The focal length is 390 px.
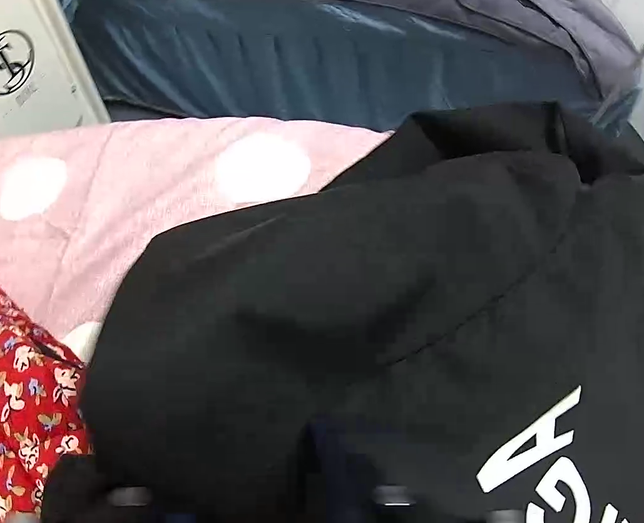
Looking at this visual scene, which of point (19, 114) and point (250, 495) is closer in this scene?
point (250, 495)

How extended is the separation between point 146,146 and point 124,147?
2.0 centimetres

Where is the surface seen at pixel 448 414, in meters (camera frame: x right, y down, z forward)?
(0.045, 0.050, 0.119)

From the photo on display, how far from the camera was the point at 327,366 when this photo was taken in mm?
111

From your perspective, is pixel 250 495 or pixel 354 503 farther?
pixel 250 495

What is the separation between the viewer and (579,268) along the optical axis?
0.133 m

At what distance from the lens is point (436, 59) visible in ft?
2.227

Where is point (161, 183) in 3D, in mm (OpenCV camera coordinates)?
(-121, -63, 275)

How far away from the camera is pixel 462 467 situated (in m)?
0.122

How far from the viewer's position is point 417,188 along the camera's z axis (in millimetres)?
134

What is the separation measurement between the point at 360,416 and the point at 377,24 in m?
0.769

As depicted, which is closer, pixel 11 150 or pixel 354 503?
pixel 354 503

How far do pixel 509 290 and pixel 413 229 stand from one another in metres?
0.043

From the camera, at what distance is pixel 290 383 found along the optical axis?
10.7cm

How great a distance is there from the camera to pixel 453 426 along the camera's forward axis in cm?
12.0

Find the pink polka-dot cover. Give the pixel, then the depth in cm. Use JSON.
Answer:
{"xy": [116, 198], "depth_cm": 26.3}

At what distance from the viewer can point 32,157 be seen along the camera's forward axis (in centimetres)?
27.9

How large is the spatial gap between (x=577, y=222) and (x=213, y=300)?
145 millimetres
